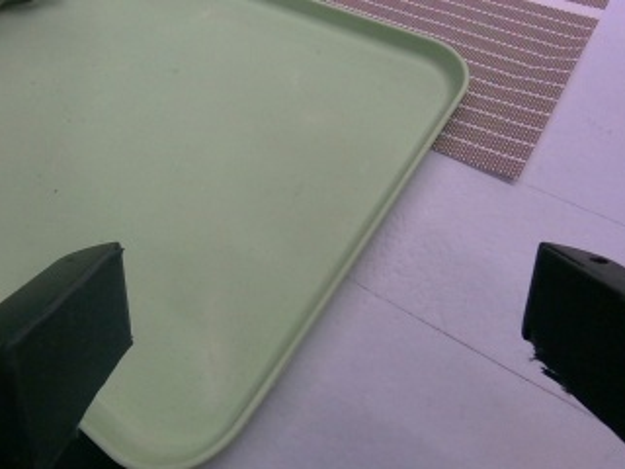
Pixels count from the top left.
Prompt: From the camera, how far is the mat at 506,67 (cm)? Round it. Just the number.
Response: 26

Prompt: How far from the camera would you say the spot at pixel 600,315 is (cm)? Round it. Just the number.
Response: 8

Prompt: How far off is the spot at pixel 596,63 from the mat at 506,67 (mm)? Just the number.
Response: 51

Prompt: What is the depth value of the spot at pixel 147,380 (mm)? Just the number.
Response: 174

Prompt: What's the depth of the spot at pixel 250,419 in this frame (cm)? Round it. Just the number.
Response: 17

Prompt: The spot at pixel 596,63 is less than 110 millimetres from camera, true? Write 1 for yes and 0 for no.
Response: 0

